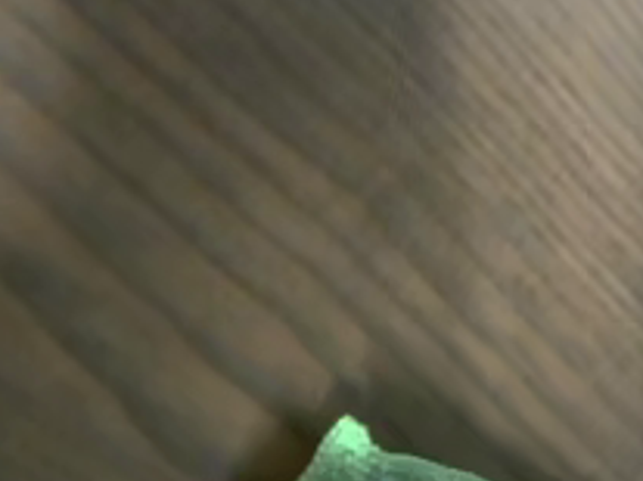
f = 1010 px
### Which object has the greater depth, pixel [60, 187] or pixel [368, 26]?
I think pixel [368, 26].

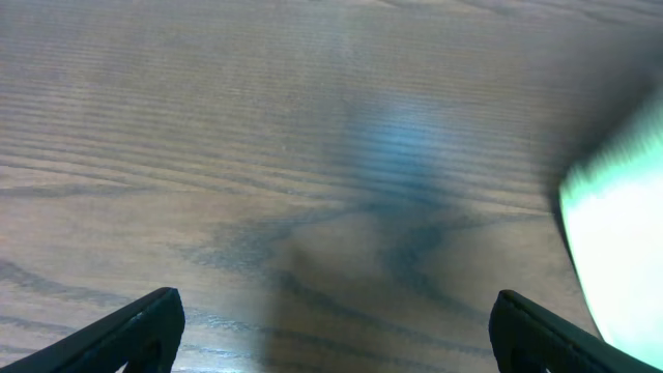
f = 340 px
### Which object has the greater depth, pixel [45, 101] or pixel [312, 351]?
I think pixel [45, 101].

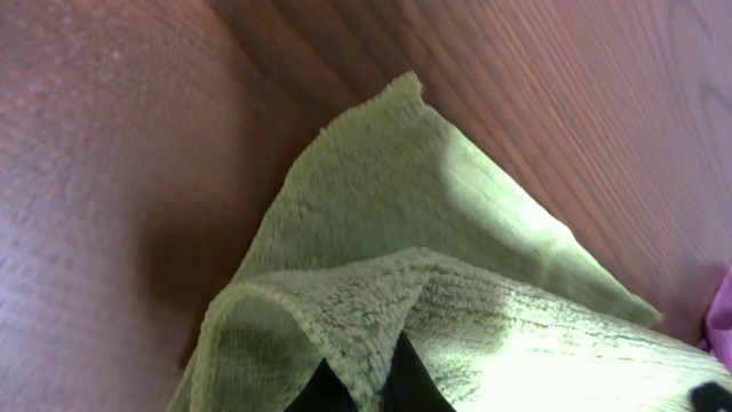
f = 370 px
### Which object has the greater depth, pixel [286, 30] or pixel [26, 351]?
I think pixel [286, 30].

